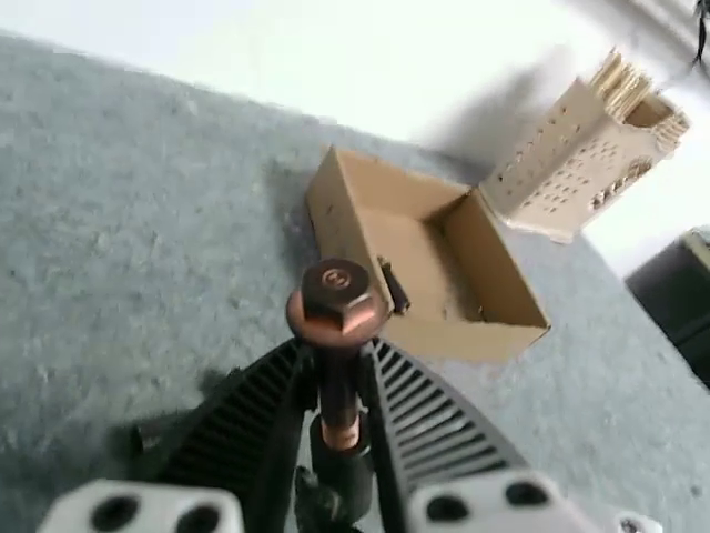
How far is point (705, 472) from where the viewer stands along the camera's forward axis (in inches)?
15.28

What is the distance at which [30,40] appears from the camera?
32.3 centimetres

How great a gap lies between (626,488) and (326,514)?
295 mm

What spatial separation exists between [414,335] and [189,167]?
0.18m

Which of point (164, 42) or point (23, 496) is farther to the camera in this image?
point (164, 42)

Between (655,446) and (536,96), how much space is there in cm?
41.4

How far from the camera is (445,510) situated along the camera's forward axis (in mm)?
74

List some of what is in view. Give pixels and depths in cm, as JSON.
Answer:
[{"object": "beige perforated block", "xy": [567, 154], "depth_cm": 52.3}, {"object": "copper-coloured hex-head bolt", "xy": [334, 303], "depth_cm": 11.0}]

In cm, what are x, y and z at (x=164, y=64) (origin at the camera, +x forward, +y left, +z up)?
(41.2, 15.7, 16.4)

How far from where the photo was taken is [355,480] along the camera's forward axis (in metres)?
0.13

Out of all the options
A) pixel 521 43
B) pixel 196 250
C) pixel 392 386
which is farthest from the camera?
pixel 521 43

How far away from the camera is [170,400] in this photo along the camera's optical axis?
229mm

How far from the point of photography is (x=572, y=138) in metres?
0.51

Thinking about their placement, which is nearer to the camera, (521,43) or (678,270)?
(521,43)

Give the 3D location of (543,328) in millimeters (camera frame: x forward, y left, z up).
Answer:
(361, -134, -45)

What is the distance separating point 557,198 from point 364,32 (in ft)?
0.93

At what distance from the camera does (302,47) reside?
449 mm

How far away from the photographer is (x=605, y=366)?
414mm
